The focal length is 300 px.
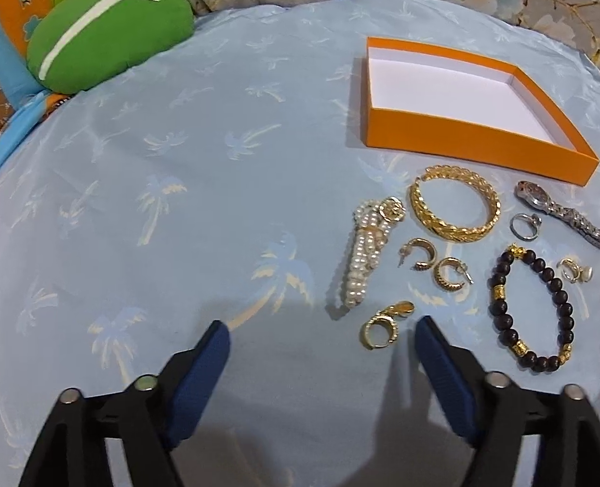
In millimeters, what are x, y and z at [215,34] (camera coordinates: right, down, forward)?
(-152, -354, 399)

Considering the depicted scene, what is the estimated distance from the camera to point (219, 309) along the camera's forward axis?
134 mm

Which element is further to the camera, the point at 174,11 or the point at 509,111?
the point at 174,11

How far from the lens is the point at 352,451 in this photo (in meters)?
0.093

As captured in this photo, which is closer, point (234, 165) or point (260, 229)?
point (260, 229)

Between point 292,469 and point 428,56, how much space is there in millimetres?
409

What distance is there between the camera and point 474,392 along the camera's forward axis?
0.064 meters

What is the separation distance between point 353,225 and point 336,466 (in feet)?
0.389

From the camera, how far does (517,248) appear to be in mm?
134

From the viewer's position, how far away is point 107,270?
15.1 cm

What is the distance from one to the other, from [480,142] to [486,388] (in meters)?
0.172

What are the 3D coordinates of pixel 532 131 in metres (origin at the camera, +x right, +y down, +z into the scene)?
(0.231, -0.113, 0.213)

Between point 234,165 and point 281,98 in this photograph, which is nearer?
point 234,165

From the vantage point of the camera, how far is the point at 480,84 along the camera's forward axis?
0.273 meters

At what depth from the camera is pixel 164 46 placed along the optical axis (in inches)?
16.65

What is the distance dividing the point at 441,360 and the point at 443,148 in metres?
0.155

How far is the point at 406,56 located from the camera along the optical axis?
11.66 inches
